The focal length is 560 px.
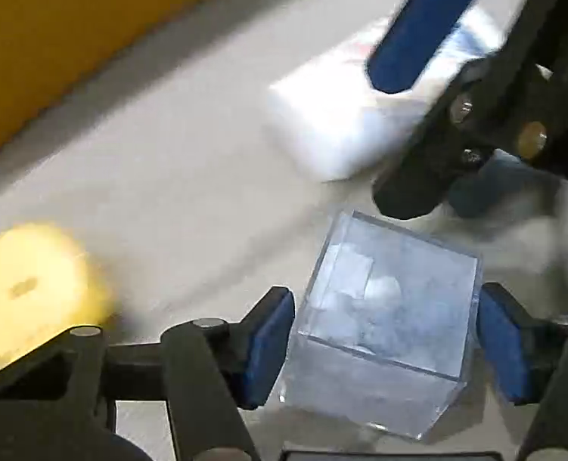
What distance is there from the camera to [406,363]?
129mm

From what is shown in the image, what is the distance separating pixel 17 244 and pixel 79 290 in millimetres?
28

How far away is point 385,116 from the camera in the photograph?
193 mm

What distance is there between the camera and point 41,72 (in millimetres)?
192

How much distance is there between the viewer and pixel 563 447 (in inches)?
2.47

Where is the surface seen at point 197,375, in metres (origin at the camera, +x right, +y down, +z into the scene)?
(-0.014, 0.023, 0.090)

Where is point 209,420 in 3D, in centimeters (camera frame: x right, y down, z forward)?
(-1.1, 2.7, 7.7)

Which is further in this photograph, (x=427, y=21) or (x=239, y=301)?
(x=239, y=301)

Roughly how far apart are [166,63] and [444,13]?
120 millimetres

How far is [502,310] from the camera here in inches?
4.59

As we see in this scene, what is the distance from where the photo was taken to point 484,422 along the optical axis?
0.169 metres

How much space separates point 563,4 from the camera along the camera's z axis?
0.098m

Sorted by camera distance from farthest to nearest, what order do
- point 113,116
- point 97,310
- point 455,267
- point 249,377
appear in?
point 113,116 > point 97,310 > point 455,267 > point 249,377

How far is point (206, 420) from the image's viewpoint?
77 millimetres

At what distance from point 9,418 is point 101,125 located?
0.168 metres

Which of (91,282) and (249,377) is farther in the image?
(91,282)

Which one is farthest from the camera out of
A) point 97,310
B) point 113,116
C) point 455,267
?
point 113,116

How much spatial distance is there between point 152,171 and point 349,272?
4.05 inches

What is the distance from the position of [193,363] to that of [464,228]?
0.124 metres

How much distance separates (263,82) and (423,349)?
13.1 cm

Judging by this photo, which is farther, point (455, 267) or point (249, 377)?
point (455, 267)

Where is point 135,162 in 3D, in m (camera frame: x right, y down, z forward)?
(-0.058, -0.025, 0.215)

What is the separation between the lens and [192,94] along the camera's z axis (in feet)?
0.727
